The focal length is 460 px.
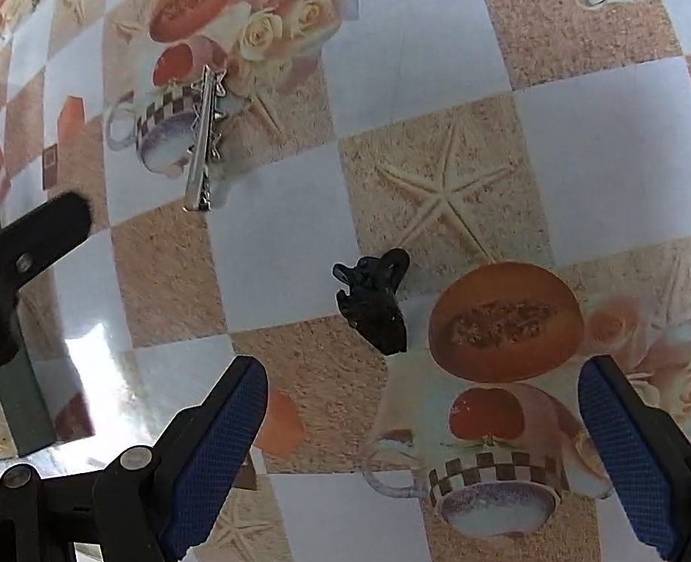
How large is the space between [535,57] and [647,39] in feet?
0.141

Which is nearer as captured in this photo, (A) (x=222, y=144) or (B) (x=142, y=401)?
(A) (x=222, y=144)

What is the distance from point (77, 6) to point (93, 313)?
194mm

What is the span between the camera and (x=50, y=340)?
253 mm

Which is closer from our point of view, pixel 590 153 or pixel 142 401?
pixel 590 153

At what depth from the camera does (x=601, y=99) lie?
13.0 cm

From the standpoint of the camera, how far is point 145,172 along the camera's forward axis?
0.205 m

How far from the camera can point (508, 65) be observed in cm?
14.1

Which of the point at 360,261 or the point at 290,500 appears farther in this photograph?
the point at 290,500

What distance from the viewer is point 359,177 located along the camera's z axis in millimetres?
165

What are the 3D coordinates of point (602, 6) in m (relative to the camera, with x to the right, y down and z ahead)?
(0.088, -0.097, 0.124)

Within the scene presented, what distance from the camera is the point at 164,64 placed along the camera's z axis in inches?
7.78

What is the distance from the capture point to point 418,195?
0.518 feet

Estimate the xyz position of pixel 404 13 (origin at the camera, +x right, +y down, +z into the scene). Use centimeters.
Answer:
(1.9, -10.0, 15.2)

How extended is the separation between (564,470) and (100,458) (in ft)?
0.835

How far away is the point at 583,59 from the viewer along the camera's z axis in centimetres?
13.0

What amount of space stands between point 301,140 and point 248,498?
0.160 m

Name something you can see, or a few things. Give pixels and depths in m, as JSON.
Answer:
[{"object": "silver clip", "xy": [205, 137], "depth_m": 0.187}]
